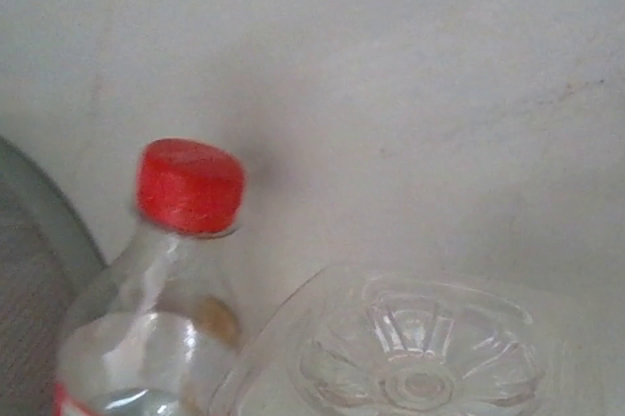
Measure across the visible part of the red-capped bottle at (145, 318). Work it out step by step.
True span ≈ 5.4 cm
Endpoints: (83, 294), (234, 354)
Span in pixels = √((234 - 83)² + (354 - 294)²) = 162 px
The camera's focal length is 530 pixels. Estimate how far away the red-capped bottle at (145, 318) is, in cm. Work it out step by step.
Distance from the camera = focal length × true span / span in pixels = 530 × 5.4 / 162 = 17.7 cm
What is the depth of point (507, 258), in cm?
15.2
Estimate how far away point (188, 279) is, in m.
0.181
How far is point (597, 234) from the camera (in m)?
0.139
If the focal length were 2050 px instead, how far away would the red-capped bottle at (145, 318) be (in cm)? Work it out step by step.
Distance from the camera = focal length × true span / span in pixels = 2050 × 5.4 / 162 = 68.3 cm
